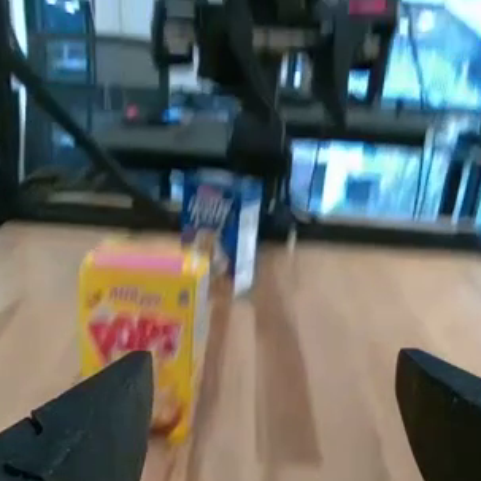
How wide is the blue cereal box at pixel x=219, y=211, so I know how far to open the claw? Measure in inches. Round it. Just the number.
3
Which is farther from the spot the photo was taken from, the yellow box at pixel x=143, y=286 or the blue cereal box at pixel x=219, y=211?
blue cereal box
